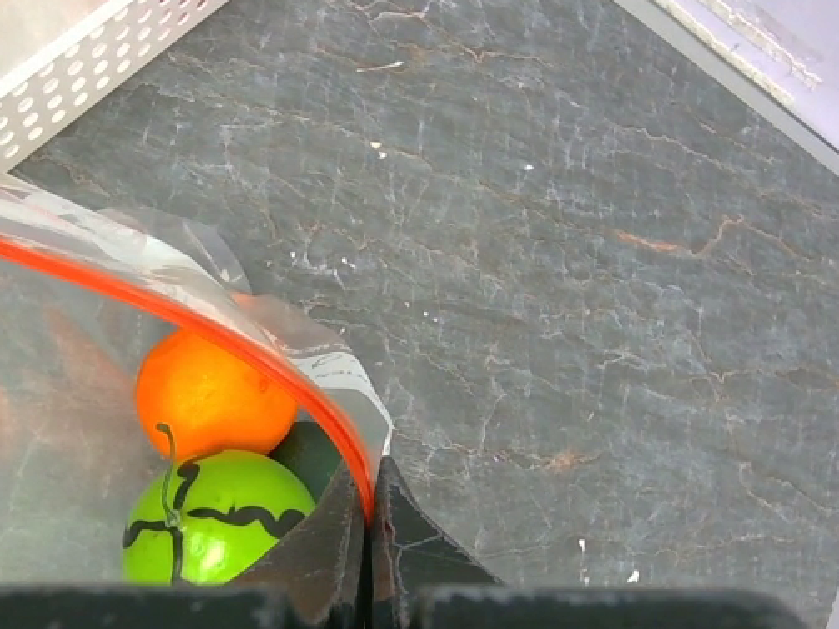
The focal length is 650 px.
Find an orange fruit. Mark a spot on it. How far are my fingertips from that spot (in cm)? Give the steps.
Where the fingertips would meet: pixel (368, 464), depth ≈ 14.9 cm
Orange fruit: pixel (216, 401), depth ≈ 28.1 cm
Ahead = object depth − fingertip depth = 28.1 − 14.9 = 13.2 cm
Right of the fingertips ≈ -6.7 cm
Down from the fingertips ≈ -1.2 cm
Total distance = √(ahead² + right² + down²) = √(13.2² + (-6.7)² + (-1.2)²) = 14.9 cm
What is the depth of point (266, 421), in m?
0.294
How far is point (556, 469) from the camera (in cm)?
43.0
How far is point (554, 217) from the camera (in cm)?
44.7
